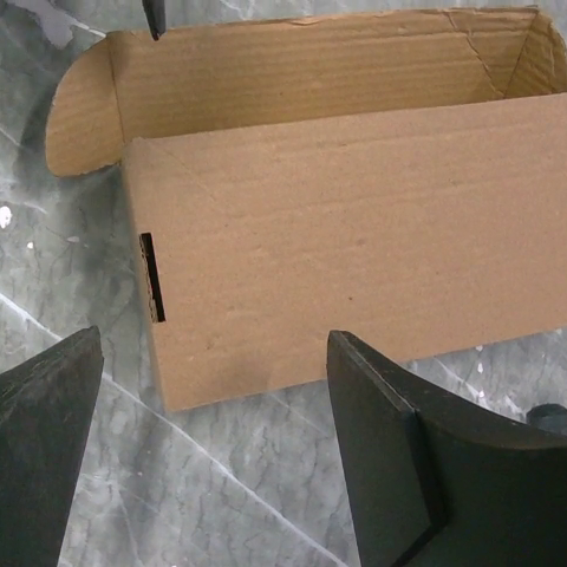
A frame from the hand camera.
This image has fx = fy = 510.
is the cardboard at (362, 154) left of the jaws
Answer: Nope.
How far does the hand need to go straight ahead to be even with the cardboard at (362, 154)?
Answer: Something like 6.9 cm.
